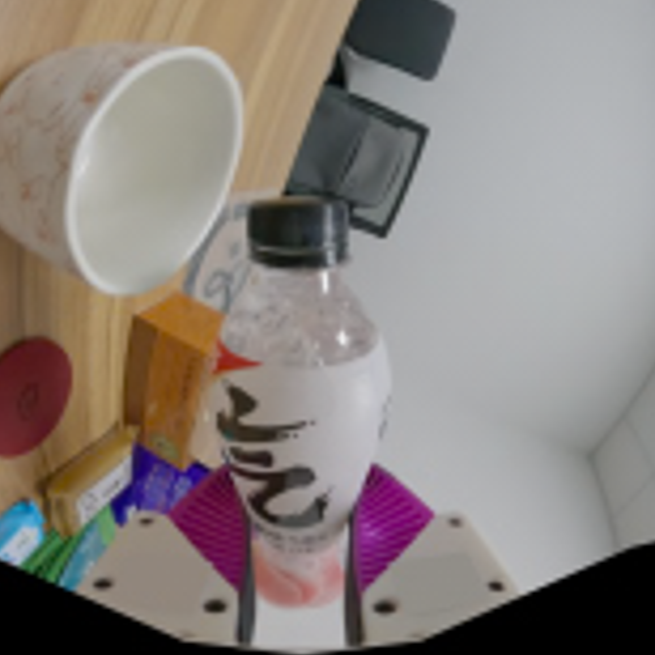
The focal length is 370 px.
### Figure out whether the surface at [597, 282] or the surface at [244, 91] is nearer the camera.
the surface at [244, 91]

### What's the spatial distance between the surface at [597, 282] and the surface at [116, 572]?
1.876 m

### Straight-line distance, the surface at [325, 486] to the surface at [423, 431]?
1.450 m

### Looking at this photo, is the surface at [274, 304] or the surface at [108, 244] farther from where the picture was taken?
the surface at [108, 244]

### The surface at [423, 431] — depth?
1.442 m

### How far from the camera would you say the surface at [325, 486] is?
0.098 m

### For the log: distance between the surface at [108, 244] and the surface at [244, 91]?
0.214 m

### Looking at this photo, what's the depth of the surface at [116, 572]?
0.065 m

